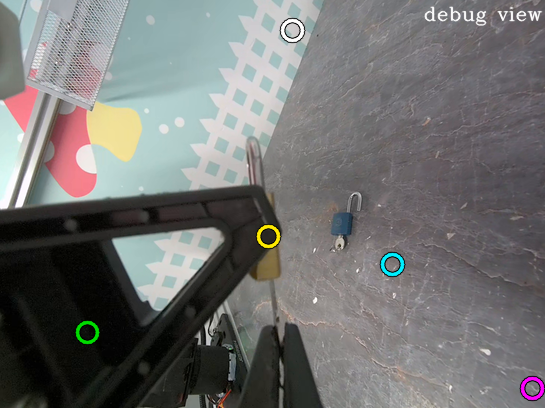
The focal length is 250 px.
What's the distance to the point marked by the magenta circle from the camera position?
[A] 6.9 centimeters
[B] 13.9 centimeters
[B] 13.9 centimeters

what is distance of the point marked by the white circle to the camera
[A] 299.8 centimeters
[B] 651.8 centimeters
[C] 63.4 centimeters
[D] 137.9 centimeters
[C] 63.4 centimeters

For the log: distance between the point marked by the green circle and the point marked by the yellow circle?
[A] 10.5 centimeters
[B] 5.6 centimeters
[B] 5.6 centimeters

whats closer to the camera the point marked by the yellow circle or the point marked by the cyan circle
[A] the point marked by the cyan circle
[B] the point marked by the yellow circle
[B] the point marked by the yellow circle

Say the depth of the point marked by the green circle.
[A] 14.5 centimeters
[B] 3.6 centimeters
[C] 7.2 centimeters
[C] 7.2 centimeters

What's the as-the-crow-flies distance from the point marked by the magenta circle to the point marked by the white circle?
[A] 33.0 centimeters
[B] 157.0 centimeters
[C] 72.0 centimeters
[C] 72.0 centimeters

